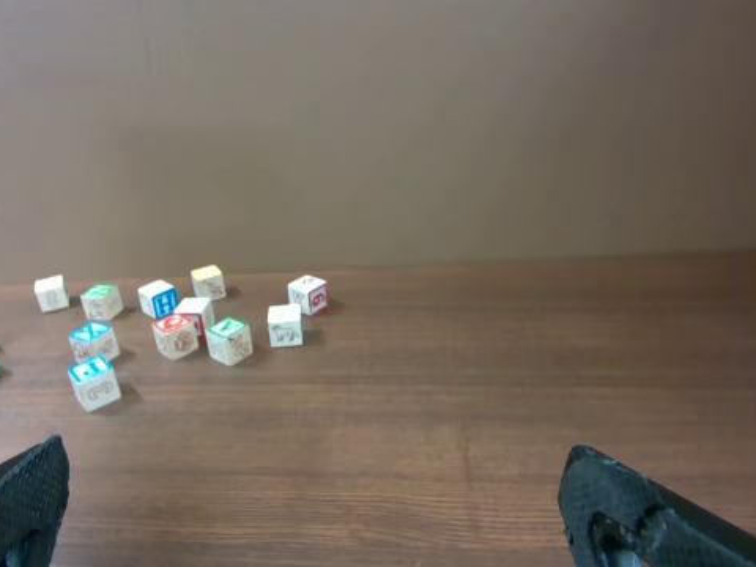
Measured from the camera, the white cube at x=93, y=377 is 410 millimeters away.
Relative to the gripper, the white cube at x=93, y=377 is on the left.
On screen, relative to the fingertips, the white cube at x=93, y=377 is higher.
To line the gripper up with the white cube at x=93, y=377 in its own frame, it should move 180 millimeters left and 169 millimeters down.
